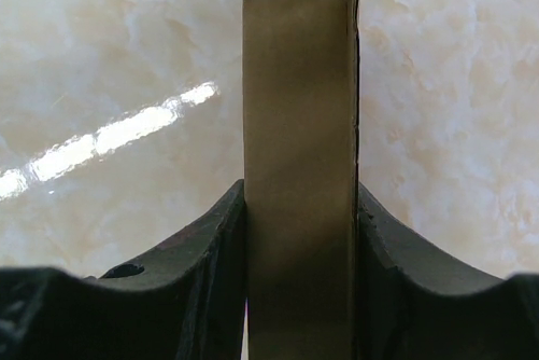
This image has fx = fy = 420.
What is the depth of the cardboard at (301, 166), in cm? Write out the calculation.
Actual size ≈ 3.1 cm
Edge pixels: (245, 165), (356, 167)
Apparent size = √((356 - 245)² + (167 - 165)²) = 111 px
Depth = focal length · actual size / apparent size = 420 · 3.1 / 111 = 11.7 cm
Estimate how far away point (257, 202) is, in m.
0.120
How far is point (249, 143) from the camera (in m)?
0.119
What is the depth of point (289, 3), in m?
0.116
